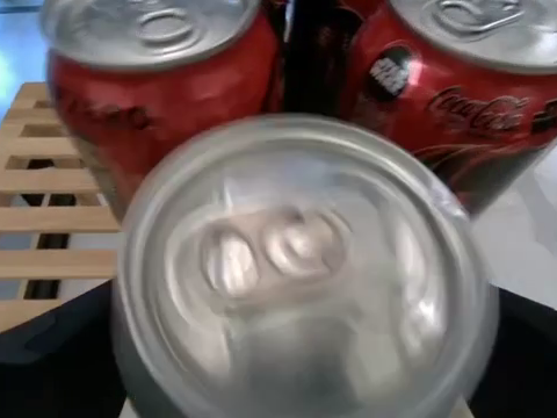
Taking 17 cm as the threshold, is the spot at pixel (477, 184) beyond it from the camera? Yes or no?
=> no
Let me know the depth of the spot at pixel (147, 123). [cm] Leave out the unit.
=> 8.3
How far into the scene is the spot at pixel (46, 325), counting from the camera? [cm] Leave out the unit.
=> 6.4
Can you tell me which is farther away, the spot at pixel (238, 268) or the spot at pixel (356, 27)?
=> spot at pixel (356, 27)
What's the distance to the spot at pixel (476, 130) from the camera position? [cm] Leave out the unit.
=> 9.5
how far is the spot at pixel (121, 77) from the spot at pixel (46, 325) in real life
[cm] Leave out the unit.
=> 5.2
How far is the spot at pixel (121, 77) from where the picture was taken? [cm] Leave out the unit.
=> 7.8
